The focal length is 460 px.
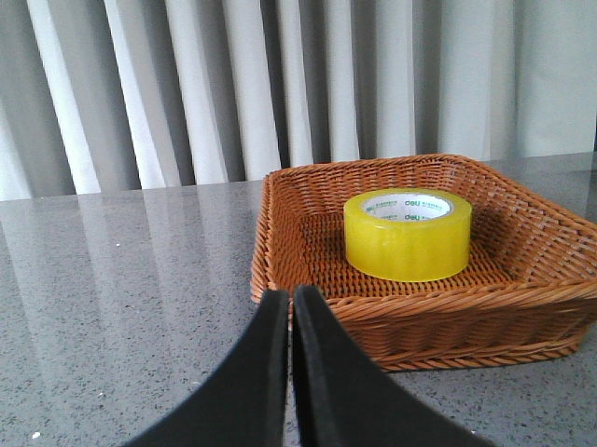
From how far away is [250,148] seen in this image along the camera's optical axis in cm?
78.4

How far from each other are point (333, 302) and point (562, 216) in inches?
8.07

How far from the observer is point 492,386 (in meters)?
0.280

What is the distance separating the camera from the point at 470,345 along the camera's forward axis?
0.291 m

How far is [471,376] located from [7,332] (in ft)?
1.183

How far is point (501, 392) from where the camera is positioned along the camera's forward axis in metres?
0.275

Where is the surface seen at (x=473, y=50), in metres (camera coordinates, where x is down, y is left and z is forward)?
(-0.237, -0.270, 0.715)

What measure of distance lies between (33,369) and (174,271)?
158 millimetres

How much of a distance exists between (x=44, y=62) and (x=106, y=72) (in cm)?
8.9

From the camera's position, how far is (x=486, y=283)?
1.245 feet

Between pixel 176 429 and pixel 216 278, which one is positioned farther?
pixel 216 278

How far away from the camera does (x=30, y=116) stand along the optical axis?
2.528 ft

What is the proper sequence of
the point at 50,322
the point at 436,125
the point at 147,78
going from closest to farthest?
the point at 50,322 < the point at 147,78 < the point at 436,125

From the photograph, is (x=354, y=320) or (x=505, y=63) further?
(x=505, y=63)

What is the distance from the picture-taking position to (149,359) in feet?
1.080

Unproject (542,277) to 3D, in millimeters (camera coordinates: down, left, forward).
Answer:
(57, -187, 354)

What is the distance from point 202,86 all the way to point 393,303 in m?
0.572

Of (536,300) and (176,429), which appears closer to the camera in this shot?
(176,429)

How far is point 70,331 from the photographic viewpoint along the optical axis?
37.5 cm

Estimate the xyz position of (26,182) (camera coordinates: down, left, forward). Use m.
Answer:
(-0.035, 0.460, 0.778)

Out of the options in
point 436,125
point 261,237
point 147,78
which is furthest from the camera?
point 436,125

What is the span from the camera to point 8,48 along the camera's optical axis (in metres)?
0.728
